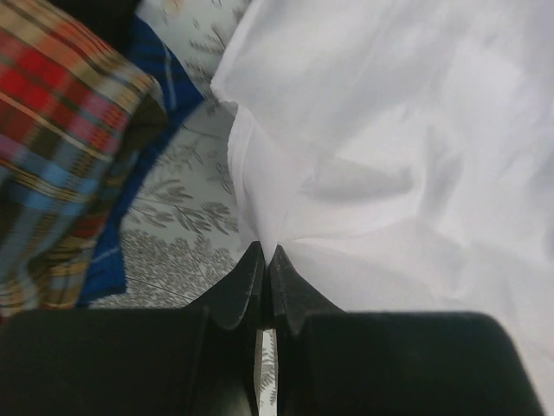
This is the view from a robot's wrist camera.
distance camera pixel column 88, row 260
No need to be exact.
About 8 inches.

Say whether pixel column 401, row 94 sits closer to the lens than pixel column 28, row 165 does.
no

how far away is pixel column 315, row 157 from the camera in this shot
No need to be exact.
Estimated at 8 inches.

what depth is pixel column 409, row 273 at
No need to be exact.
Estimated at 9 inches.

Please give distance of pixel column 28, row 165 from pixel column 383, row 373. No need to be exact.
Best guess: 6 inches.

